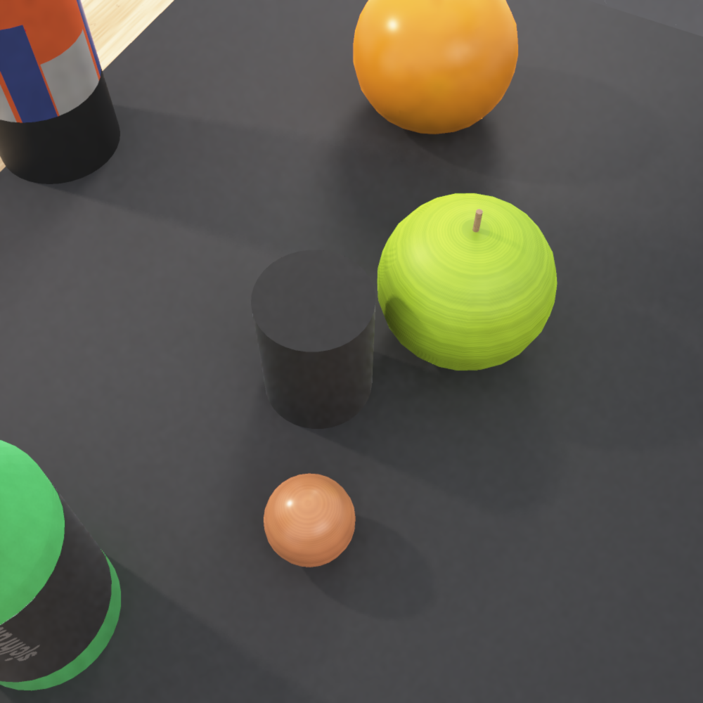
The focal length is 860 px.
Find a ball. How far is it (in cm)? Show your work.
Position in the image: (309, 520)
Opposite edges: (309, 474), (309, 566)
Span in the image = 566 - 474 = 92 px
Actual span ~ 3.2 cm
Distance from the camera = focal length * actual span / span in the image = 860 * 3.2 / 92 = 29.9 cm
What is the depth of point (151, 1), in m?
0.492
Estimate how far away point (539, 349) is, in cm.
36.9
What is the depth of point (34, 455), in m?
0.342
